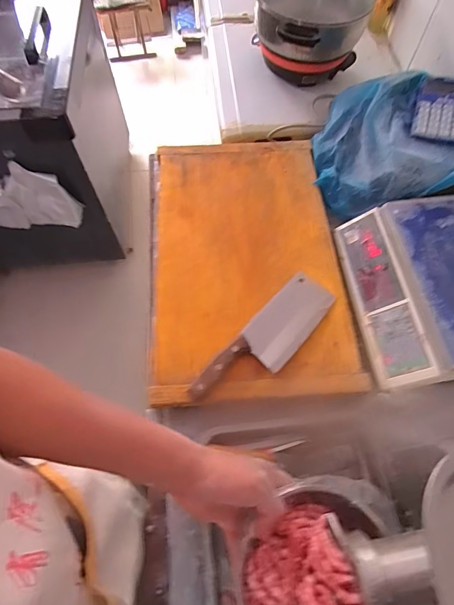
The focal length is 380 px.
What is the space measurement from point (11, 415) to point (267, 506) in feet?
0.880

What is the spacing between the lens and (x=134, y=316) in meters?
1.868

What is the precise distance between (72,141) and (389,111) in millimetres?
809

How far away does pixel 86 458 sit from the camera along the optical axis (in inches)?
16.15

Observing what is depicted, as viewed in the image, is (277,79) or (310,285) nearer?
(310,285)

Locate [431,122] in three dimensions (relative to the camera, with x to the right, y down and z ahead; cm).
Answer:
(41.6, -36.8, 72.6)

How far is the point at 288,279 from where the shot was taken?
72.7 cm

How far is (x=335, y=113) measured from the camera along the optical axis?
805 mm

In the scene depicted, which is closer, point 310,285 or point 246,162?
point 310,285

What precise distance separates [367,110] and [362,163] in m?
0.119

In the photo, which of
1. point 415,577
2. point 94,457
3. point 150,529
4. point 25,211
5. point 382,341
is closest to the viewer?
point 415,577

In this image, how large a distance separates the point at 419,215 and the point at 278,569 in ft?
2.009

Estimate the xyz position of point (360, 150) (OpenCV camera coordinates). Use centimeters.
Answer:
(28.6, -32.8, 77.6)

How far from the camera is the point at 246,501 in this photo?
1.335ft

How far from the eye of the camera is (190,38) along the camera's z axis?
2292 mm

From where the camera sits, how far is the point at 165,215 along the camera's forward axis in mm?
786

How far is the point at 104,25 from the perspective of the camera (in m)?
2.084

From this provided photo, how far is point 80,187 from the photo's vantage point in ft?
3.849

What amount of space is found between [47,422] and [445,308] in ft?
1.962

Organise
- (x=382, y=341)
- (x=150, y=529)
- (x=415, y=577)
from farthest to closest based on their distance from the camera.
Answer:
1. (x=382, y=341)
2. (x=150, y=529)
3. (x=415, y=577)

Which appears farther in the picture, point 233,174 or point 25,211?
point 25,211

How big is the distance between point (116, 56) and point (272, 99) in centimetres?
184.4

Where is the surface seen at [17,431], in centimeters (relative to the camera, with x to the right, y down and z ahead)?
(-20.5, 12.3, 38.6)
